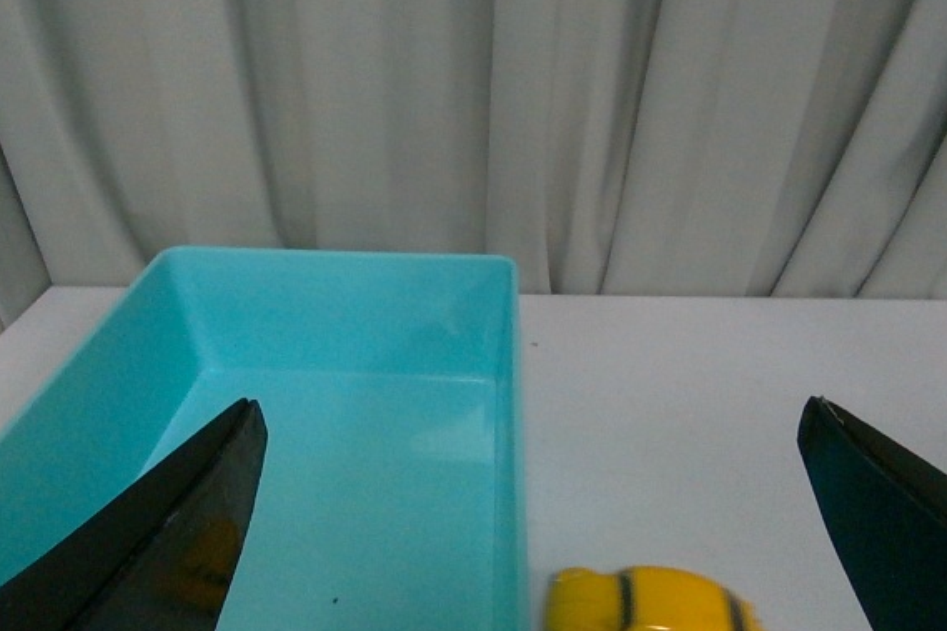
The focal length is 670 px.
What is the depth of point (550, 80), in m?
0.47
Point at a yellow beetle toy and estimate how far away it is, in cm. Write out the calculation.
Location: (651, 613)
Edges: (545, 610), (753, 610)
Span in the image = 753 - 545 = 208 px
Real span ~ 9.6 cm
Depth = focal length * real span / span in the image = 670 * 9.6 / 208 = 30.9 cm
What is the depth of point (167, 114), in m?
0.49
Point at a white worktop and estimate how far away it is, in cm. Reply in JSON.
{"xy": [713, 405], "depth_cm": 48.1}
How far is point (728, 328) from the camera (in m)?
0.56
